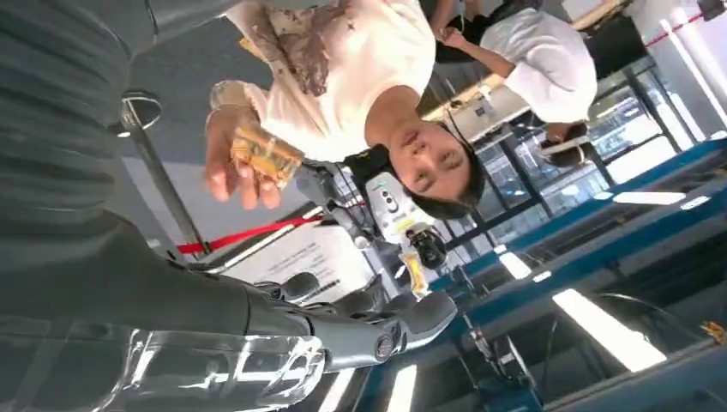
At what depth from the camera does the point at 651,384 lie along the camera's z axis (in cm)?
184.5

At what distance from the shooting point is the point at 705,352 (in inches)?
70.85

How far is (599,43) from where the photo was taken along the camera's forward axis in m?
2.542

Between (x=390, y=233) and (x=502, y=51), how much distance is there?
107.7cm

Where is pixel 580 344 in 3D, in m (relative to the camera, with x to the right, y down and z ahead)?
(1.862, 1.167, 3.156)

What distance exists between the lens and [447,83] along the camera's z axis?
8.305 ft

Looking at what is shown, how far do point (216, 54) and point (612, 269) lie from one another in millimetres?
3941

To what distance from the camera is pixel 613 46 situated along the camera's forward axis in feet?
8.310

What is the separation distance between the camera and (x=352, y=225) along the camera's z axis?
6.805ft

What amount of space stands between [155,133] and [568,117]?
2.353 m

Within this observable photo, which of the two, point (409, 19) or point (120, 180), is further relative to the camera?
point (120, 180)

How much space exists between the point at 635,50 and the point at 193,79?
287.0 cm

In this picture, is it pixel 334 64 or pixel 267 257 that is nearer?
pixel 334 64

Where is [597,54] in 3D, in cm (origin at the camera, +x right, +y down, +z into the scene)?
(163.9, -107.8, 257.2)

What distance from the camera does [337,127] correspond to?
851 millimetres

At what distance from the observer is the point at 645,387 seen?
1.850m
